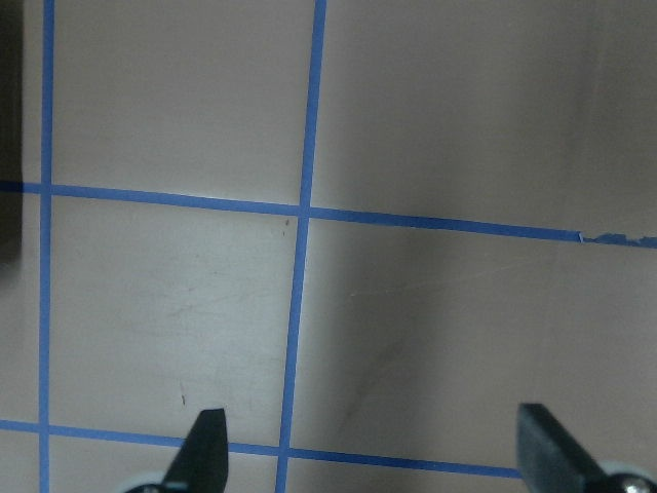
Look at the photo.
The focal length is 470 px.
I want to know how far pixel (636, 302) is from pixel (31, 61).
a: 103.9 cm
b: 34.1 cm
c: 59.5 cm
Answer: c
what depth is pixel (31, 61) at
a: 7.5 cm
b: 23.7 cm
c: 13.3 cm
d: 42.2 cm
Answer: d
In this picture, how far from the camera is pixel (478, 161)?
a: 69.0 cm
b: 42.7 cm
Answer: b
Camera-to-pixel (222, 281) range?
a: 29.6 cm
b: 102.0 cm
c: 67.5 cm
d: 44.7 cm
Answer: d
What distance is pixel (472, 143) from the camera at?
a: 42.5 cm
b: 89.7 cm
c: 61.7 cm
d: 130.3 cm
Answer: a
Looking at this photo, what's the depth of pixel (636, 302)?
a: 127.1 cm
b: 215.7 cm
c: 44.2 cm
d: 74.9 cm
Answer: c
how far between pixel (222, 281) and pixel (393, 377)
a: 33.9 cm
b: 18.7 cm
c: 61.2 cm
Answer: b
